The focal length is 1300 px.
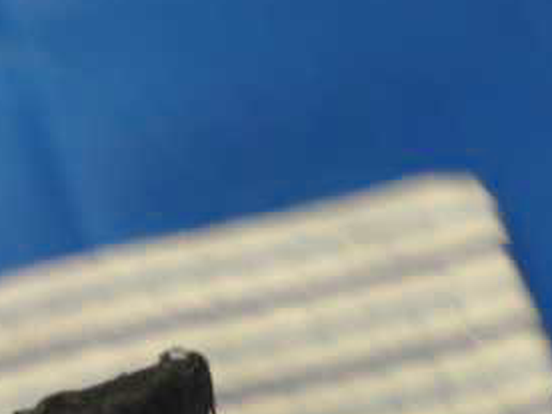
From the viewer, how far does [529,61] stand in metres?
0.430

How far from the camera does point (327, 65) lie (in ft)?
1.418

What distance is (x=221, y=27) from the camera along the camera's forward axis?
0.445 meters

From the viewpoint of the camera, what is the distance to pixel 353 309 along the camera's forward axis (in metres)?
0.371

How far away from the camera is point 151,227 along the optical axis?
0.393m

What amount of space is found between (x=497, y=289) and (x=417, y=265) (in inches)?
0.97

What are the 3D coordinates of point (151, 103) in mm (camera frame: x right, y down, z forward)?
(-39, -33, 425)

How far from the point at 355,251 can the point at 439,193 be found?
0.034 m

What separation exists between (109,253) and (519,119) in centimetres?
13.5

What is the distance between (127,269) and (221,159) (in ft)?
0.161

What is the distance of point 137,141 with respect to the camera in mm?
415

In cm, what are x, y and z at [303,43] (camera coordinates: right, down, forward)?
(0.9, -5.4, 43.8)

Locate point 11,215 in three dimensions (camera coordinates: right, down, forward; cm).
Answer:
(-7.9, 0.3, 39.8)

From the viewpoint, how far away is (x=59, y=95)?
1.406 feet

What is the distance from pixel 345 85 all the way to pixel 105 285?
0.105m

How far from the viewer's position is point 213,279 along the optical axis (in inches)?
14.93

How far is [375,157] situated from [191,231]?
0.205 feet

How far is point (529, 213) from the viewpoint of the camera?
39.0cm
